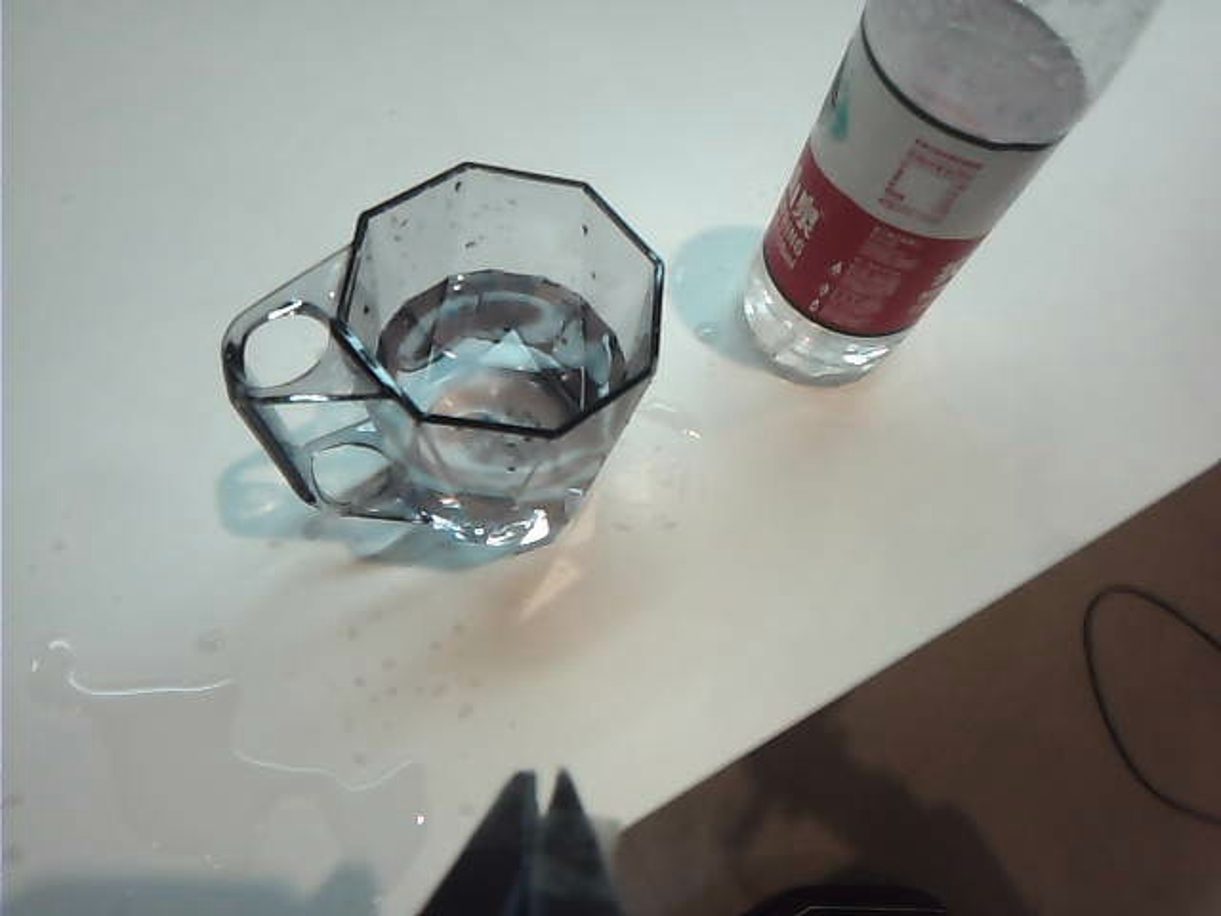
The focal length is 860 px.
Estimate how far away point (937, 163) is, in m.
0.24
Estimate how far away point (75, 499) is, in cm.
27.4
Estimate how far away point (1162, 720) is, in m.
0.30
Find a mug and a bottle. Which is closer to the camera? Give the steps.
Mug: pixel (487, 363), depth ~ 30.5 cm
Bottle: pixel (897, 191), depth ~ 24.6 cm
Comparison: 24.6 < 30.5
Closer: bottle
